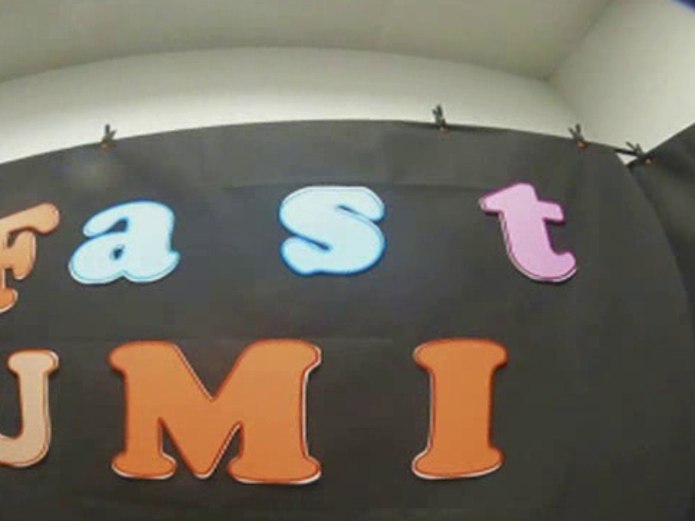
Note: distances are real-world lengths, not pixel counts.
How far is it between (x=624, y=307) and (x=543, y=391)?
314mm

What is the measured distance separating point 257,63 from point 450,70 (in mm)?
989

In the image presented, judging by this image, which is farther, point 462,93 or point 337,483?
point 462,93

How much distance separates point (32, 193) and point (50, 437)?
0.63 meters

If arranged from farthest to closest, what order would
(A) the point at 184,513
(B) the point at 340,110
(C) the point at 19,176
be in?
(B) the point at 340,110
(C) the point at 19,176
(A) the point at 184,513

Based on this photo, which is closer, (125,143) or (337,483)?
(337,483)

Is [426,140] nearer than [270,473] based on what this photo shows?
No

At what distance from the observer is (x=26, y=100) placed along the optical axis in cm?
183.2

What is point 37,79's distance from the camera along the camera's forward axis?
1900 mm

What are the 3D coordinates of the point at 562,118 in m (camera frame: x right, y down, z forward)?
(1.234, -1.008, 2.391)

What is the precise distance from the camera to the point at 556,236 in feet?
3.16

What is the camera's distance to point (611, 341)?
867 millimetres

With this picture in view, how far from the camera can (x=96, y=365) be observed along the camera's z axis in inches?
29.67

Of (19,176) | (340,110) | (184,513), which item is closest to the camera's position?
(184,513)

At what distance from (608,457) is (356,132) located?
930 millimetres

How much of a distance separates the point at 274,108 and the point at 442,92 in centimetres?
85.2

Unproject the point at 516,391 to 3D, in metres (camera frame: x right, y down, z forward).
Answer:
(0.319, 0.255, 0.797)

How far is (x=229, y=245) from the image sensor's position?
865 millimetres

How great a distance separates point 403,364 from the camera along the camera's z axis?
793mm

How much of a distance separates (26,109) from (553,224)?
2.25 meters

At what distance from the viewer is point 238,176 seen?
0.93 metres

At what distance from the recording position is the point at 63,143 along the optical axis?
174.5 centimetres

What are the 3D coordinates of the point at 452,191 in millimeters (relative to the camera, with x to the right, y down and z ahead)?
(218, -173, 961)
